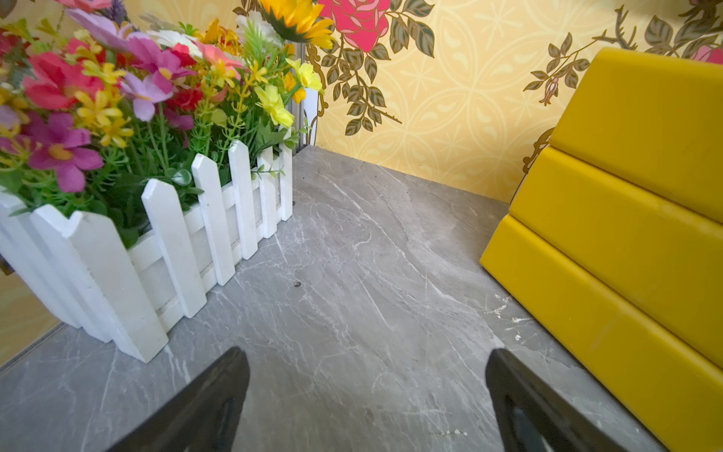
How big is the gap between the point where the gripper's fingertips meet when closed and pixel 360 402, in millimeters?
120

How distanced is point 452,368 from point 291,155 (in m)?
0.26

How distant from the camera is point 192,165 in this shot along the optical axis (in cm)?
17.5

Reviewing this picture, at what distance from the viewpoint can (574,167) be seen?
0.21 metres

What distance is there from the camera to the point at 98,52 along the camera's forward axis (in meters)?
0.13

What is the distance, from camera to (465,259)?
334 mm

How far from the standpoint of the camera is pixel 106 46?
0.429 feet

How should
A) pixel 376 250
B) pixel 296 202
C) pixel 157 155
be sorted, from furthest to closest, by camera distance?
1. pixel 296 202
2. pixel 376 250
3. pixel 157 155

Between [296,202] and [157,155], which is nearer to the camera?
[157,155]

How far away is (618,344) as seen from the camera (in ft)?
0.68

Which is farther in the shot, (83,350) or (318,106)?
(318,106)

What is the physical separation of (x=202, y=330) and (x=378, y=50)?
1.502 ft

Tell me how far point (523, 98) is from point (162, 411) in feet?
1.77

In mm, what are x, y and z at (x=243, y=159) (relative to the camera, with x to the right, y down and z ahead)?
(-103, -48, 215)

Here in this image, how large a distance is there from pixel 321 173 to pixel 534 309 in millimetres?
355

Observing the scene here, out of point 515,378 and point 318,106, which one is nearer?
point 515,378

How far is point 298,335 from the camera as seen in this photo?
0.717ft

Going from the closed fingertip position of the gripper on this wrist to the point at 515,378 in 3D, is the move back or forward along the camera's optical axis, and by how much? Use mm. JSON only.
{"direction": "back", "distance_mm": 19}

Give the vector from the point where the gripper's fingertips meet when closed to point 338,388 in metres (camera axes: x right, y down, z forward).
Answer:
(-0.019, 0.071, 0.097)

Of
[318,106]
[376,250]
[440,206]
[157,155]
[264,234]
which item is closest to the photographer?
[157,155]

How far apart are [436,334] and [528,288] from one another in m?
0.11

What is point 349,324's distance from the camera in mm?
234

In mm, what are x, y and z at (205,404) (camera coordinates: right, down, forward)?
(-48, 53, 77)

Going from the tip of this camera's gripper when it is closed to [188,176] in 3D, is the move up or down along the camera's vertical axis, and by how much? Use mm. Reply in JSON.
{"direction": "up", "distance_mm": 77}

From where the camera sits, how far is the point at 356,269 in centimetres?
28.8

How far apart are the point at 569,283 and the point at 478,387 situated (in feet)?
0.40

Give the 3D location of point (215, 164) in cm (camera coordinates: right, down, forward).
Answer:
(-11.0, -3.8, 18.8)
